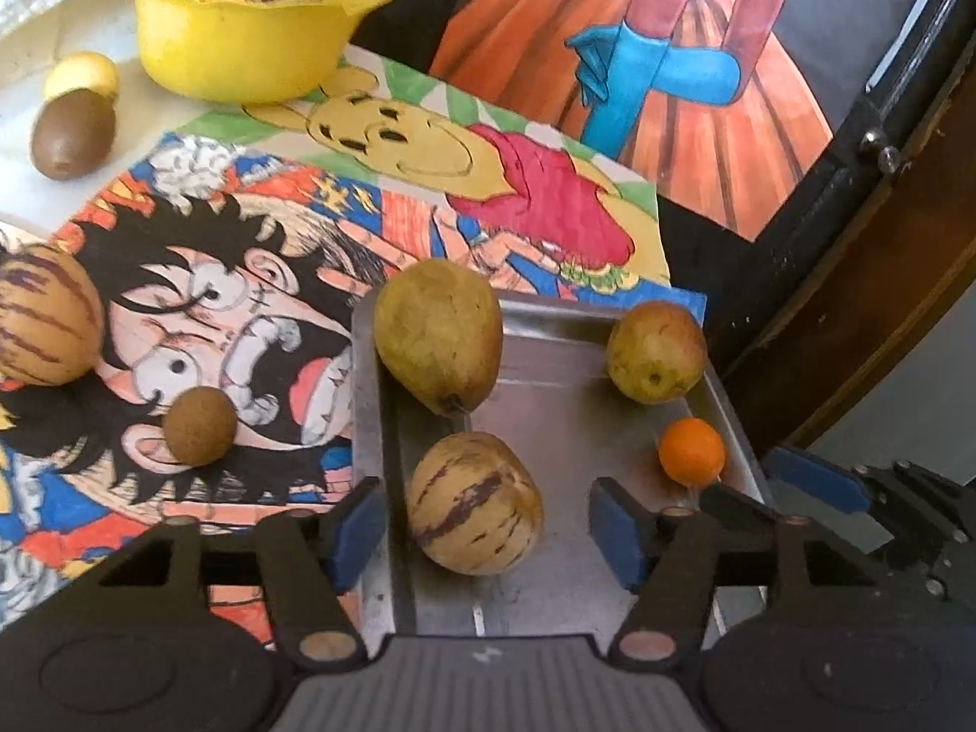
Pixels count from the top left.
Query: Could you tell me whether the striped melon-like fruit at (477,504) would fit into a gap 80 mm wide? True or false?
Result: true
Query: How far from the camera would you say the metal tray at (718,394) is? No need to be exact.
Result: 12 in
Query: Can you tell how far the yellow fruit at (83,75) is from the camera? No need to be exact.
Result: 9 in
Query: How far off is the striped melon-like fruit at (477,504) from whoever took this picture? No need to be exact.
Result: 6 in
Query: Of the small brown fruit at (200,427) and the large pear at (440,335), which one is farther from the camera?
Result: the large pear
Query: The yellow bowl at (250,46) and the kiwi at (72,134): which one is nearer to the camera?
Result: the kiwi
